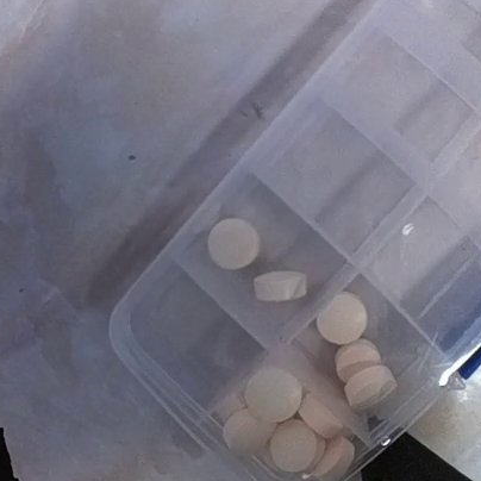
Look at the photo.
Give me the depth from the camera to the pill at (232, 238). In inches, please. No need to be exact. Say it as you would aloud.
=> Four inches
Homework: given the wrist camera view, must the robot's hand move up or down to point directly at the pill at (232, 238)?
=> Up
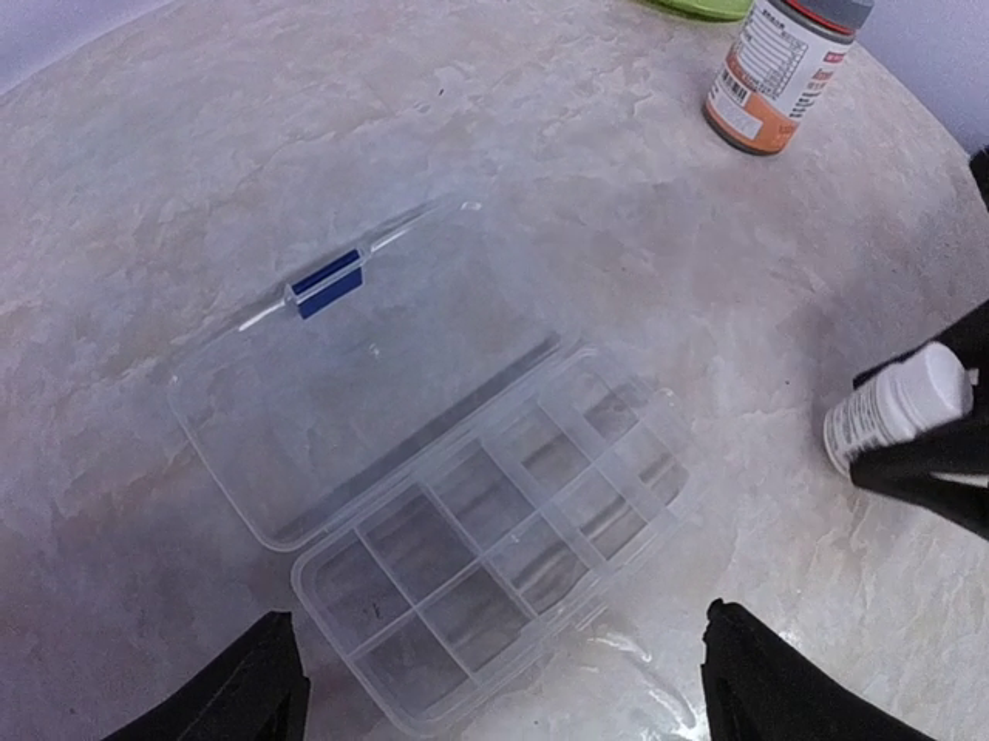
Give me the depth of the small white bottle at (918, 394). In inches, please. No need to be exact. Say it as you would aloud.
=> Six inches
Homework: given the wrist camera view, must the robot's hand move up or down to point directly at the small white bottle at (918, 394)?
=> Up
